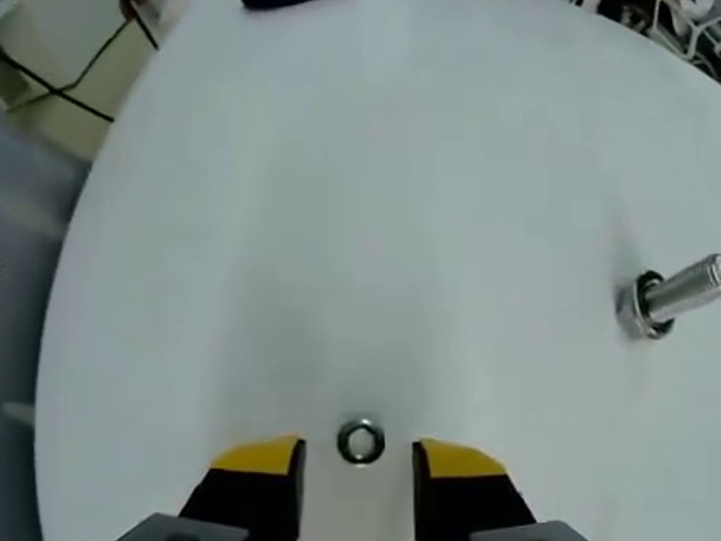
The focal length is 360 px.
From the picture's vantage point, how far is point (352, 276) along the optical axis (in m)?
0.15

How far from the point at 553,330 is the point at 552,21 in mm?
319

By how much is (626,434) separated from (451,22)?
1.006ft

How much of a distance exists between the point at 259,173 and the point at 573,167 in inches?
7.11

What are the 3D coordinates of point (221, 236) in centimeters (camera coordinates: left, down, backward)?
(6.6, -1.7, -16.0)

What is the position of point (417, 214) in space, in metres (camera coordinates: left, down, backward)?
(-0.027, -0.027, -0.166)

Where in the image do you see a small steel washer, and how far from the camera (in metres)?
(360, 442), 0.128 metres

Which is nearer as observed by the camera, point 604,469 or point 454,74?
point 604,469

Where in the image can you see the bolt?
[671, 296]

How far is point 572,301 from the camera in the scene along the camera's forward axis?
151mm

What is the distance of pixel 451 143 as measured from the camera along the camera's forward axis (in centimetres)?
18.3

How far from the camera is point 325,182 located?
171mm

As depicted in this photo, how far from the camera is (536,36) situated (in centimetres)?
23.8

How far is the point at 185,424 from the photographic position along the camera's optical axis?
0.13 meters

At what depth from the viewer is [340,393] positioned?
0.14m

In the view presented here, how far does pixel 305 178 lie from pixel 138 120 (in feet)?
0.45

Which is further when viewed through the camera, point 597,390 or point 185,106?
point 185,106

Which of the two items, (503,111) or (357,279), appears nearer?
(357,279)

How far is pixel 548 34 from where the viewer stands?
24.2 centimetres
